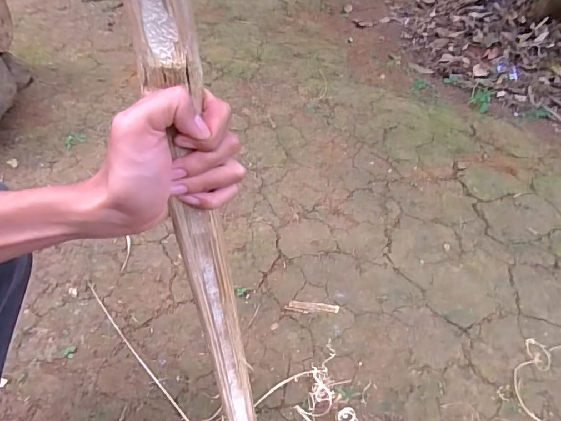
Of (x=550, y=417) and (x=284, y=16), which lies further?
(x=284, y=16)

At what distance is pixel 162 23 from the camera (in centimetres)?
21.2

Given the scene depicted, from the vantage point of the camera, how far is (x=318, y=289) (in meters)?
0.74

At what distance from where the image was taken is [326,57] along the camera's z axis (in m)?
1.41

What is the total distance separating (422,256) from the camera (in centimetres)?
81.9

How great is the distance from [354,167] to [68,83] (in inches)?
34.26

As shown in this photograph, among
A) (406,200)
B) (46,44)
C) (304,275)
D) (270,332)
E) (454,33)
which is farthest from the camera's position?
(454,33)

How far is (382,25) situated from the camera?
1.84m

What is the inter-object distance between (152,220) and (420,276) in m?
0.65

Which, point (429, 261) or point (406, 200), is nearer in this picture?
point (429, 261)

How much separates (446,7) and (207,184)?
2.01 meters

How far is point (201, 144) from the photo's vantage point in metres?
0.24

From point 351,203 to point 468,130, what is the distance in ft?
1.64

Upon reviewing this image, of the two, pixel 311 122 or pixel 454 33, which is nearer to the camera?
pixel 311 122

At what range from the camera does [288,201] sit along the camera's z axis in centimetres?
91.5

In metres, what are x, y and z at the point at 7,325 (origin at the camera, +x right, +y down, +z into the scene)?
(-0.274, 0.116, 0.396)

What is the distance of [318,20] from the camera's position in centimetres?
172.3

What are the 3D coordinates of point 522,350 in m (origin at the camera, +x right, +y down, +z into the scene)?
(0.423, 0.245, 0.687)

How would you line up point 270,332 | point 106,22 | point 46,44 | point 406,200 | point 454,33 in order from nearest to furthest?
point 270,332
point 406,200
point 46,44
point 106,22
point 454,33

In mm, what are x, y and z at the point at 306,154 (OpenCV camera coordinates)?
(68, -147, 1037)

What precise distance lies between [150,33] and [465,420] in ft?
2.22

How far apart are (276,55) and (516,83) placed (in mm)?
891

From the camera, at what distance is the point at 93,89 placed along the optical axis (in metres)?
1.15
